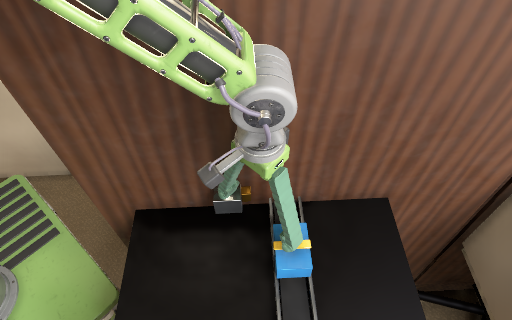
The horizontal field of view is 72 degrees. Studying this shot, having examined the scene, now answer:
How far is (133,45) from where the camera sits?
0.31 m

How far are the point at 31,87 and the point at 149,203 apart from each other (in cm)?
33.9

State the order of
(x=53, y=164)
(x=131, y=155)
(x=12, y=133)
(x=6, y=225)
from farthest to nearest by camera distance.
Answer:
(x=53, y=164), (x=12, y=133), (x=6, y=225), (x=131, y=155)

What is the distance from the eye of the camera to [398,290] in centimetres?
66.1

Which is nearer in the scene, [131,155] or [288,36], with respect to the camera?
[288,36]

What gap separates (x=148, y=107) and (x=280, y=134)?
0.23 meters

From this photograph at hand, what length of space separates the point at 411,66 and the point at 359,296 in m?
0.42

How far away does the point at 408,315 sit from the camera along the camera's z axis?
2.081 ft

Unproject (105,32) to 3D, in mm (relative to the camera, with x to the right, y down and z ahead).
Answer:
(-126, -107, 297)

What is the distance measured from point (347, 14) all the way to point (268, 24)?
0.320ft

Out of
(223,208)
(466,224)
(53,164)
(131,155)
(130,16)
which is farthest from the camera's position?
(53,164)

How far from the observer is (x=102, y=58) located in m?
0.47

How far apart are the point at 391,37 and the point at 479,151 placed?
0.35 metres

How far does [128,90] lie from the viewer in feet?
1.70

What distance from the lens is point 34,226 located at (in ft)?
3.34

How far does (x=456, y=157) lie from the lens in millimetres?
678

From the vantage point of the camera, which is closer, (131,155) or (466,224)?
(131,155)

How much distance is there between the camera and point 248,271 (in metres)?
0.69

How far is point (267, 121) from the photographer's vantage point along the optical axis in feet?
1.24

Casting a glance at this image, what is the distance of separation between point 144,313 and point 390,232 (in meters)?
0.51

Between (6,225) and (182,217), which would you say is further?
(6,225)

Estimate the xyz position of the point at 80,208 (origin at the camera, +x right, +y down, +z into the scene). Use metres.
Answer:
(-0.816, 0.225, 1.649)

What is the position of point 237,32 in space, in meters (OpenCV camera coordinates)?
(-0.019, -0.129, 0.360)
